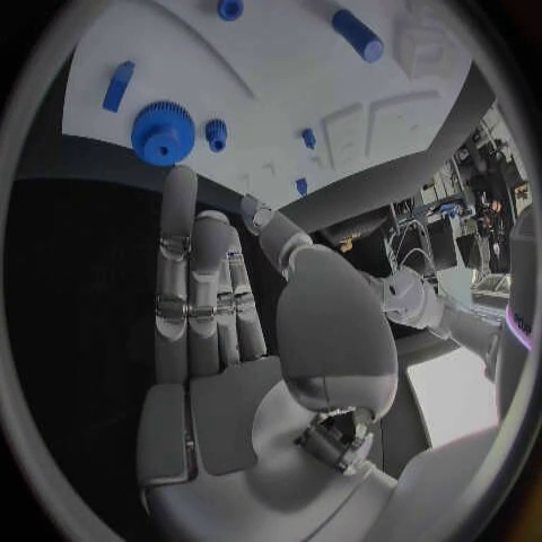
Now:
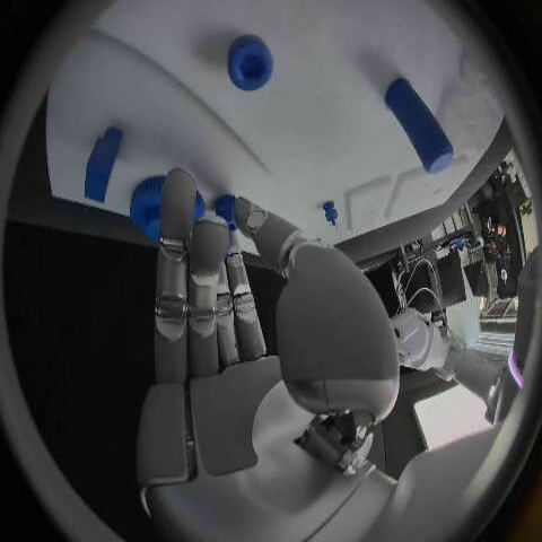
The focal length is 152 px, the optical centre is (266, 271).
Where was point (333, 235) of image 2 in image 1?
[317, 174]
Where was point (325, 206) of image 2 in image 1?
[304, 133]
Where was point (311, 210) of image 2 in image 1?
[292, 138]
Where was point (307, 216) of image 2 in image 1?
[289, 146]
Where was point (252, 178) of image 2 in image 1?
[237, 103]
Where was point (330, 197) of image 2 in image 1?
[308, 124]
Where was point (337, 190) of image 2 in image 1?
[313, 117]
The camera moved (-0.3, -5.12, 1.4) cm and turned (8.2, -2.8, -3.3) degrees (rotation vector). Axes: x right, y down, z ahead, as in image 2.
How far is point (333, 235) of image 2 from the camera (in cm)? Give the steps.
In image 1: (317, 174)
Lens distortion: too large to triangulate
Depth ≈ 25.4 cm
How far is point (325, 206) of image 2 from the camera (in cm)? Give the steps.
In image 1: (304, 133)
Lens distortion: too large to triangulate
Depth ≈ 15.6 cm
